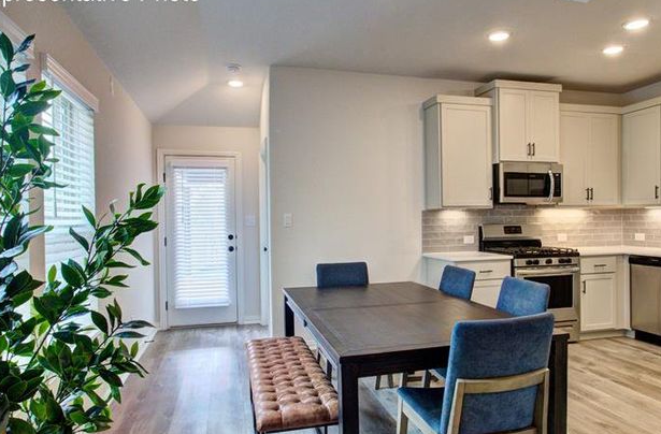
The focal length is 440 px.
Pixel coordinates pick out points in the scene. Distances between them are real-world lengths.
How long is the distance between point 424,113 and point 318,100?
1060 millimetres

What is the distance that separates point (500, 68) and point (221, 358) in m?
3.74

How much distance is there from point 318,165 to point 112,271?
74.3 inches

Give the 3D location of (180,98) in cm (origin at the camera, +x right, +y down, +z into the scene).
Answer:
(-153, -121, 462)

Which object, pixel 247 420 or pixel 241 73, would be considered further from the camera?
pixel 241 73

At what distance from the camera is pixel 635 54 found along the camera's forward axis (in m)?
3.70

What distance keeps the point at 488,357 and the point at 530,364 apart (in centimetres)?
20

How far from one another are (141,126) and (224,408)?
304cm

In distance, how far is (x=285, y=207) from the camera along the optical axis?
3.95 meters

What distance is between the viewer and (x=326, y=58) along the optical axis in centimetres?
379

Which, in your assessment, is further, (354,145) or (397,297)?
(354,145)

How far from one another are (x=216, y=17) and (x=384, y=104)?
1.77 metres

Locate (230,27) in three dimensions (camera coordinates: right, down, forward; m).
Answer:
(-0.69, -1.33, 3.17)

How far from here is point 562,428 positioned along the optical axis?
1.85m

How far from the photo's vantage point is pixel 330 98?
4084 millimetres

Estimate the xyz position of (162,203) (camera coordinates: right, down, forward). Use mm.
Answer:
(-1908, -150, 5170)

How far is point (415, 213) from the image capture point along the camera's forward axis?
426cm

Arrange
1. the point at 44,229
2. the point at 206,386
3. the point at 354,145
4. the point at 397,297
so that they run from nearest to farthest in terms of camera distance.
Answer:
the point at 44,229
the point at 397,297
the point at 206,386
the point at 354,145

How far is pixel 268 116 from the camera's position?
13.2ft

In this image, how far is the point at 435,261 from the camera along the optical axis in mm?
4104

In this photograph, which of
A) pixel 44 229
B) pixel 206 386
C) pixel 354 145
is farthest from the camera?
pixel 354 145

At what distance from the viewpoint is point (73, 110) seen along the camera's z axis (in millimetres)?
2844

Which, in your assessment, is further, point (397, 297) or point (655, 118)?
point (655, 118)
